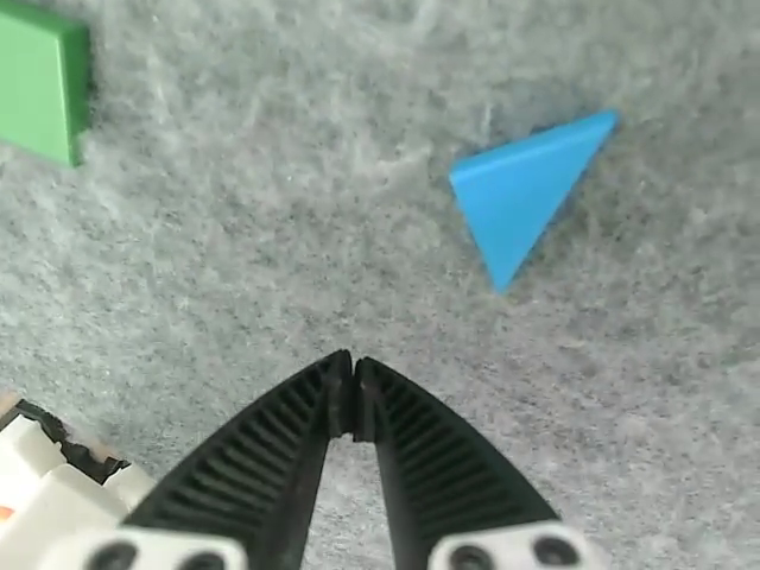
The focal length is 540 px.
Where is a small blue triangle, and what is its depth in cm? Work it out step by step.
Pixel: (529, 191)
Edge pixels: (484, 152), (561, 204)
Span in the image = √((561 − 484)² + (204 − 152)²) = 93 px
Actual span ≈ 2.1 cm
Depth = focal length × actual span / span in the image = 540 × 2.1 / 93 = 12.2 cm
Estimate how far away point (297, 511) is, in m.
0.092
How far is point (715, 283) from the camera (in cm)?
13.3
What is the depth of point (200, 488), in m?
0.086
